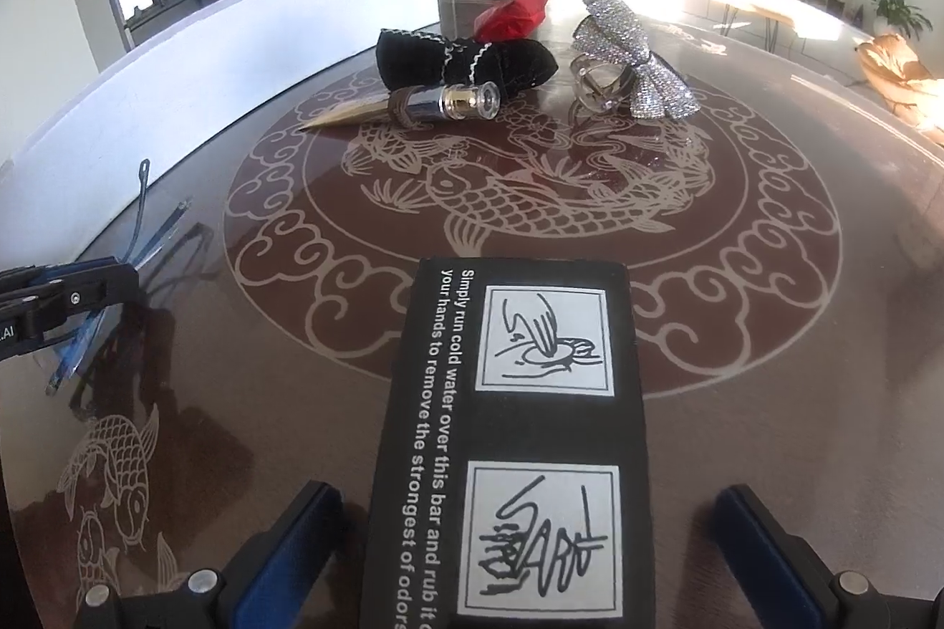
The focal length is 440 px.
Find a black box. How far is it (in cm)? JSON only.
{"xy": [511, 535], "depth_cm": 7.9}
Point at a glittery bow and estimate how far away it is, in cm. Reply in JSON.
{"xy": [610, 34], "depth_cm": 18.3}
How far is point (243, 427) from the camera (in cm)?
12.7
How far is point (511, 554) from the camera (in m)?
0.08
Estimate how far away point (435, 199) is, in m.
0.18
